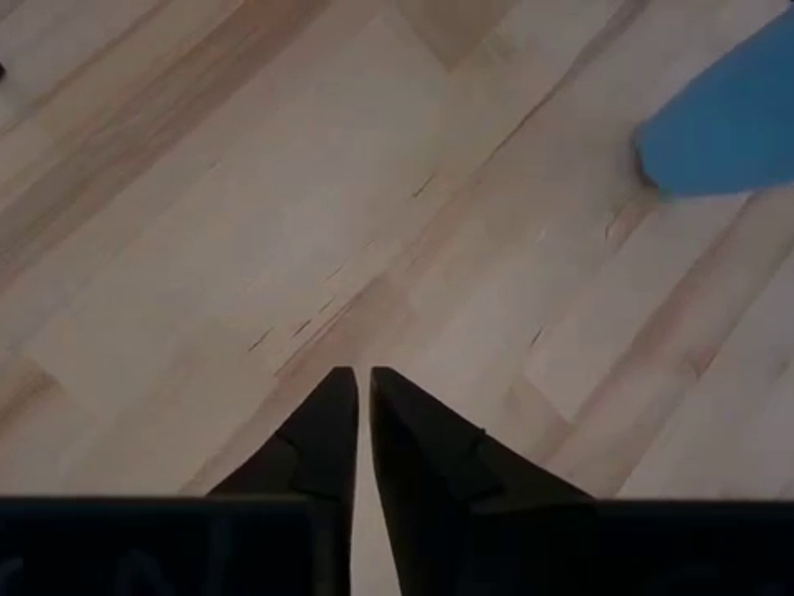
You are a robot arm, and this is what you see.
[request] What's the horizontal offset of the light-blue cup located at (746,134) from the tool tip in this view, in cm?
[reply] For the light-blue cup located at (746,134): 18.3 centimetres to the right.
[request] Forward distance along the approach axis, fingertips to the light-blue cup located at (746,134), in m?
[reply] 0.154 metres ahead.
